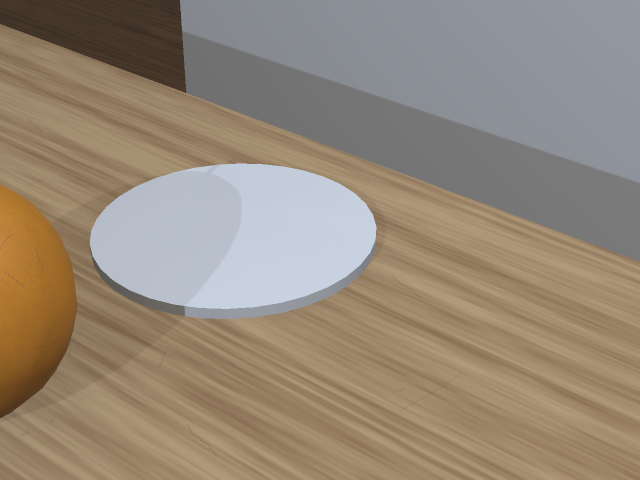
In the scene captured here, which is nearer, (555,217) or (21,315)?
(21,315)

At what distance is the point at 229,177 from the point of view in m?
0.47

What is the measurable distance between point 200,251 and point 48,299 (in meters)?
0.10

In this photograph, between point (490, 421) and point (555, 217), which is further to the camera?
point (555, 217)

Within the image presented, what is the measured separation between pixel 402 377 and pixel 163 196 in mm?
136

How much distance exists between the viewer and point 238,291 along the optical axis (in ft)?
1.33

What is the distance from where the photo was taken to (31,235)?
13.07 inches

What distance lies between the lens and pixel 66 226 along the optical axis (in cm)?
45.0

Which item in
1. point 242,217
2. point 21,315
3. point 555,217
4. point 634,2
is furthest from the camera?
point 555,217

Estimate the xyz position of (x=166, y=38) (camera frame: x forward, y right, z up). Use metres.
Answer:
(2.570, -0.320, 0.421)

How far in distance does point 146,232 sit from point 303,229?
2.20 inches

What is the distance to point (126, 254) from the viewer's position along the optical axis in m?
0.43

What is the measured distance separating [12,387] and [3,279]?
0.101 feet

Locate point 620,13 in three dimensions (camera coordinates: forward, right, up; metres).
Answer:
(0.770, 0.188, 0.142)

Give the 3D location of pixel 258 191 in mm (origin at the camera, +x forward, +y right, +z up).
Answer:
(464, -23, 18)

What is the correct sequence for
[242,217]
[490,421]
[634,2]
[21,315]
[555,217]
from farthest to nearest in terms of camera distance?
[555,217]
[634,2]
[242,217]
[490,421]
[21,315]

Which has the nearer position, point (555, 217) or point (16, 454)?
point (16, 454)

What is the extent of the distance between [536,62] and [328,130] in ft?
0.69

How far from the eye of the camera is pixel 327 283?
409 millimetres

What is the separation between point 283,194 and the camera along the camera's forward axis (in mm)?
462

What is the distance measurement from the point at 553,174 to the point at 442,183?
10.0 centimetres

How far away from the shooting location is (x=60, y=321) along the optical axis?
33.7 cm

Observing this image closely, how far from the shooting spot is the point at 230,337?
1.278 feet
